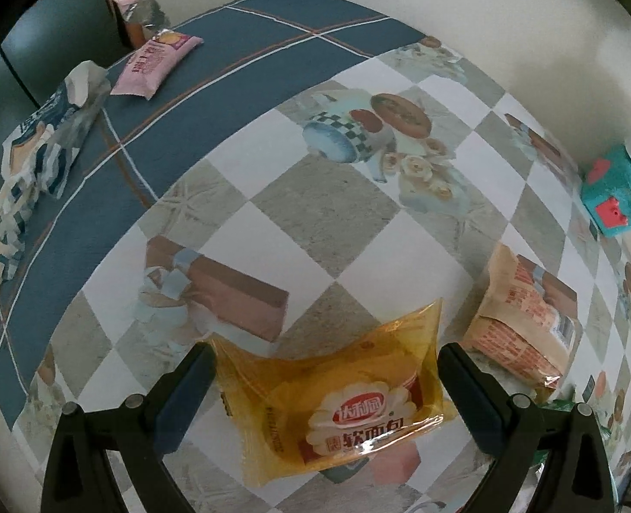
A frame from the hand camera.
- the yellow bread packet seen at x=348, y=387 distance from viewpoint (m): 0.088
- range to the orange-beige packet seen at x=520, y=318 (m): 0.112
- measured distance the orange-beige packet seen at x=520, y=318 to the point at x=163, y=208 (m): 0.224
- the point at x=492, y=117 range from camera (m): 0.201
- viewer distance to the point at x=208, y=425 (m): 0.115
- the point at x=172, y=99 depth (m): 0.180
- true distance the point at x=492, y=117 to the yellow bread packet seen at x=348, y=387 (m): 0.279
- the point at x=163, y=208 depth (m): 0.149
